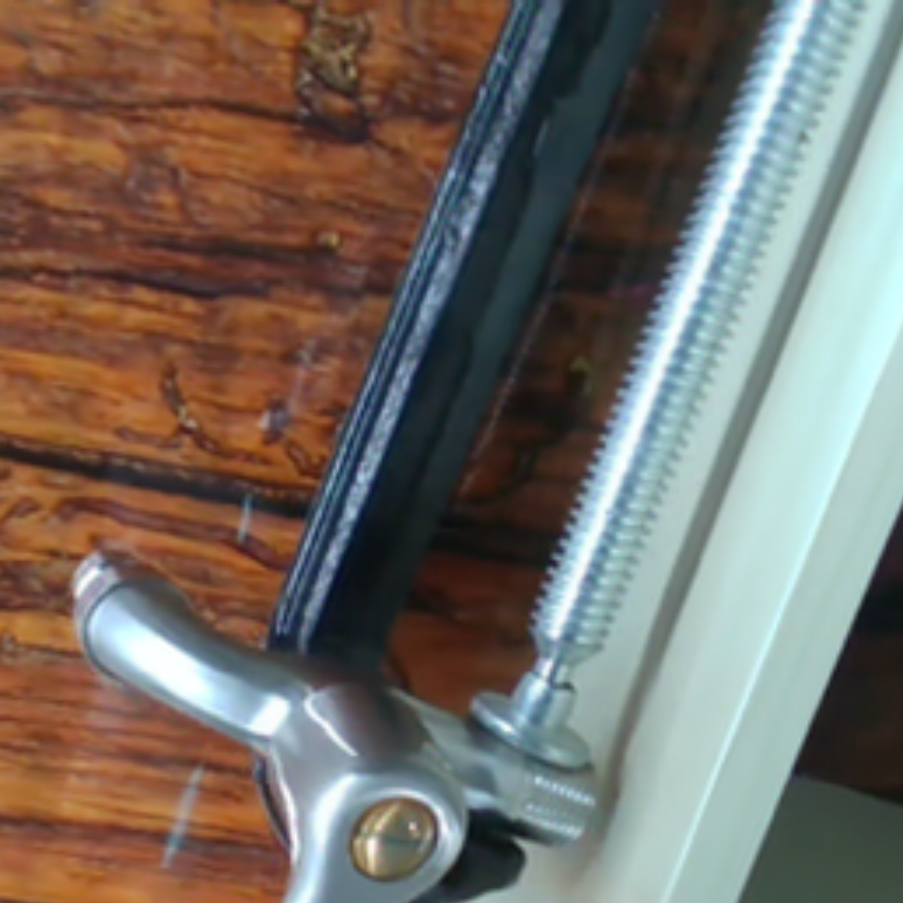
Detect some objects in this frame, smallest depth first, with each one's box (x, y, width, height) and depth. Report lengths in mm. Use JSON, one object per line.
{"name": "threaded metal rod", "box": [476, 0, 392, 763], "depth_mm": 293}
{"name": "black flat bar", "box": [270, 0, 388, 668], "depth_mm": 360}

